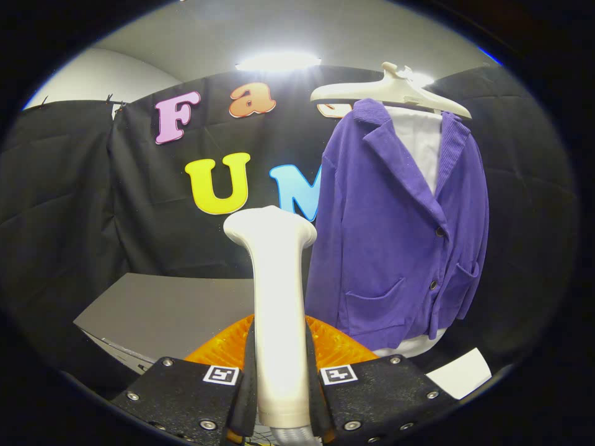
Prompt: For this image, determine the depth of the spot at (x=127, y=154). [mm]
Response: 683 mm

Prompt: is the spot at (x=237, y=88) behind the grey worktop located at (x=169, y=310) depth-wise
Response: yes

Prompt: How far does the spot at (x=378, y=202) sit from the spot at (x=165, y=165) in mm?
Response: 925 mm

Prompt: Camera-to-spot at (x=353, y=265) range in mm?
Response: 344 mm

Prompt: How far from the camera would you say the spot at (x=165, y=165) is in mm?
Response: 782 mm

